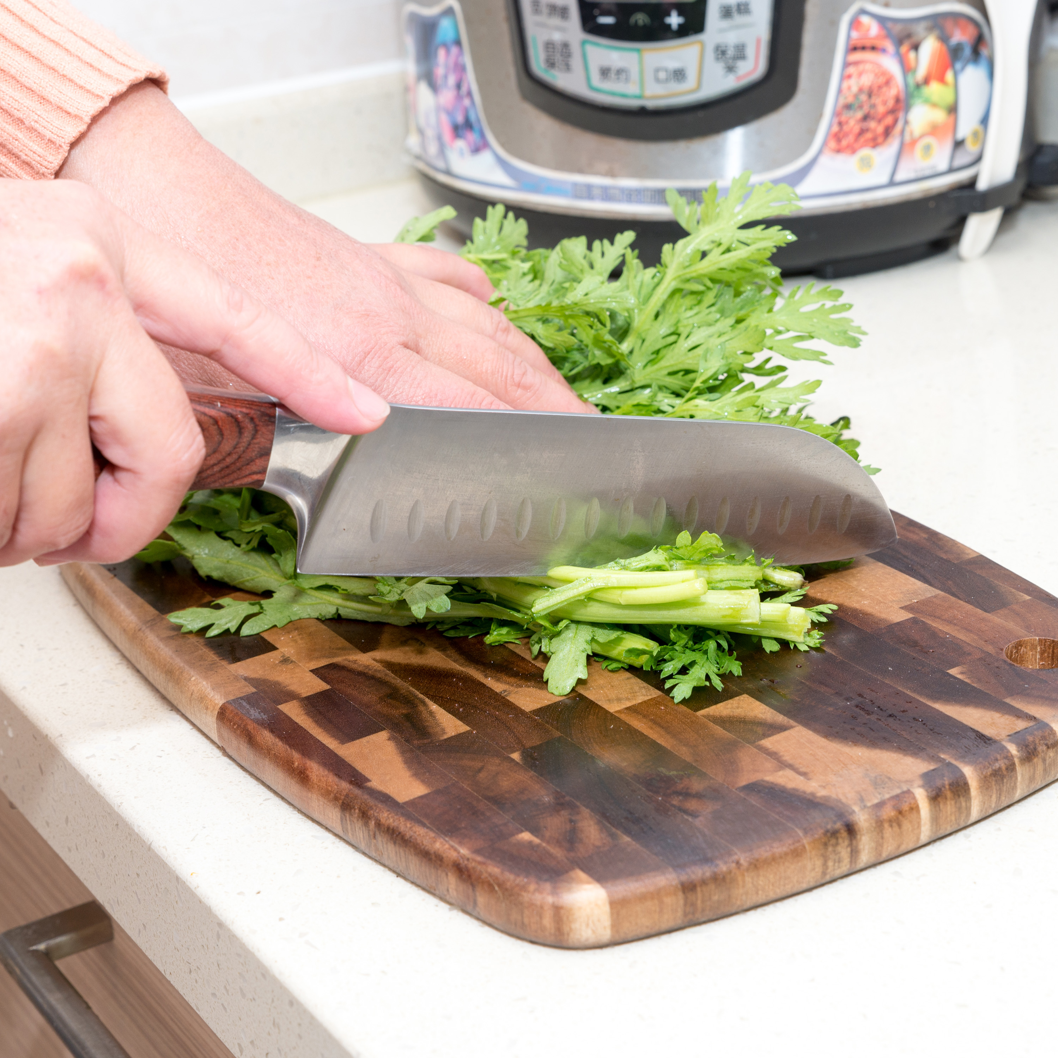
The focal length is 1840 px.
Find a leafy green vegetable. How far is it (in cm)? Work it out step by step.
Location: (620, 369)
Endpoints: (207, 634), (832, 290)
Size in the image = sqrt((832 - 207)^2 + (634 - 290)^2) = 713 px
Actual size: about 24.2 cm
Depth = focal length * actual size / size in the image = 1840 * 24.2 / 713 = 62.5 cm
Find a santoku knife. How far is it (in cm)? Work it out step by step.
Location: (537, 490)
Endpoints: (199, 474), (881, 500)
Size in the image = sqrt((881 - 199)^2 + (500 - 474)^2) = 682 px
Actual size: about 20.7 cm
Depth = focal length * actual size / size in the image = 1840 * 20.7 / 682 = 55.8 cm
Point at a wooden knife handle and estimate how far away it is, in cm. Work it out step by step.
Location: (230, 439)
Endpoints: (96, 475), (274, 422)
Size in the image = sqrt((274 - 96)^2 + (475 - 422)^2) = 186 px
Actual size: about 5.2 cm
Depth = focal length * actual size / size in the image = 1840 * 5.2 / 186 = 51.4 cm
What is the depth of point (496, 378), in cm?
61.6
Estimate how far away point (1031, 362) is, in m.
0.771
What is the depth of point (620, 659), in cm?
55.9
